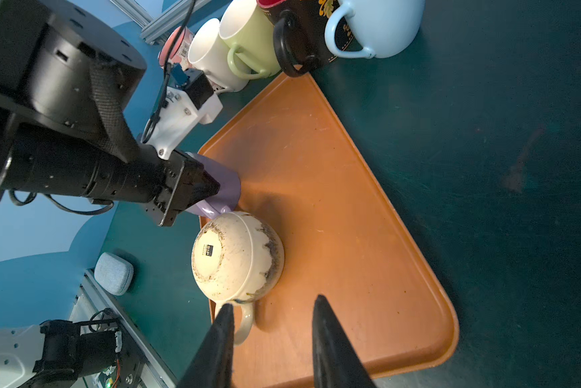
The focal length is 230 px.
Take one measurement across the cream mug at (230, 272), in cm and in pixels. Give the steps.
True size ≈ 9.4 cm
Edges: (192, 252), (267, 293)
Apparent size = √((267 − 192)² + (293 − 252)²) = 85 px
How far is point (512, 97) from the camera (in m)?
0.200
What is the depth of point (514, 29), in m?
0.214
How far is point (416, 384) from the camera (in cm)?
18.4
